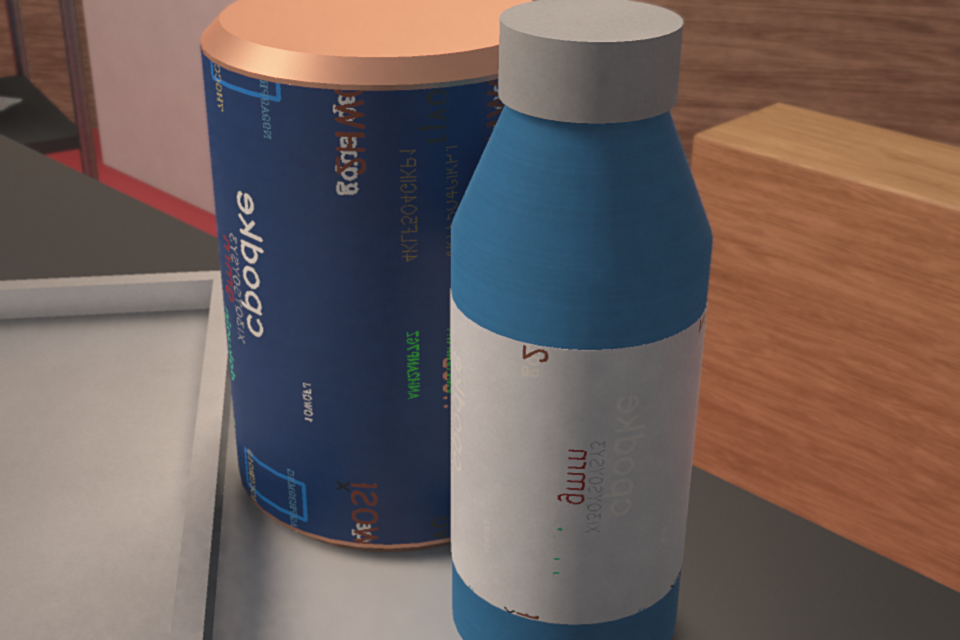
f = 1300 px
### Give an estimate of the distance between the can near (x=346, y=250) and the bottle near (x=577, y=333). I need it in centimeters. Number only.
5.6

### Work out how far the bottle near (x=577, y=333) is from the camera's viewpoint. I need it in centimeters. Number only.
21.3

### Is the camera closer to the surface at (x=769, y=480) than to the can near (x=346, y=250)?
no

### Tell me which of the surface at (x=574, y=168) and the surface at (x=253, y=271) sits nearer to the lens.
surface at (x=574, y=168)

### Work out whether the surface at (x=170, y=562) or the surface at (x=864, y=307) is the more distant one.
surface at (x=864, y=307)

### Tell me the distance between the surface at (x=769, y=480) and the surface at (x=170, y=562). I need it in centimeters. Number only.
154.7

